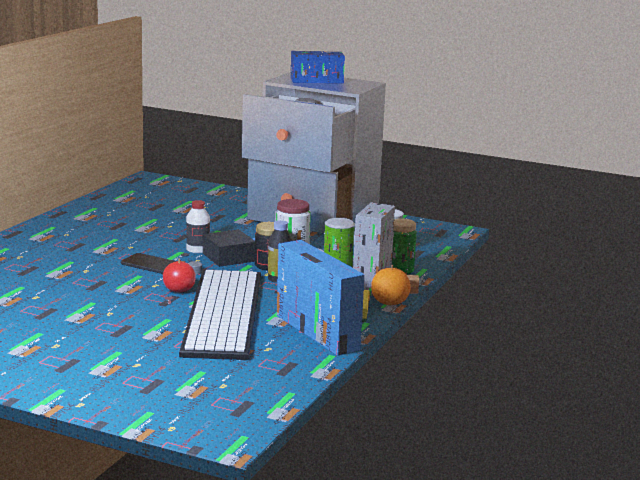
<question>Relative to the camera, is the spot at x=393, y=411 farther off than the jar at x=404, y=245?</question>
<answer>yes</answer>
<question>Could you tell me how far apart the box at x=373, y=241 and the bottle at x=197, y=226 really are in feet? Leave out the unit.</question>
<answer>1.5</answer>
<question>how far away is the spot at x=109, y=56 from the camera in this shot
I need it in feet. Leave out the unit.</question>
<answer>10.3</answer>
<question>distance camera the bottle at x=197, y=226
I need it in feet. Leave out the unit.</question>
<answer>9.0</answer>
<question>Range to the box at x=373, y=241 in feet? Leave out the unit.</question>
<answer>8.2</answer>
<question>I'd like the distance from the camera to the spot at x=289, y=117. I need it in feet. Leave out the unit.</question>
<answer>9.2</answer>
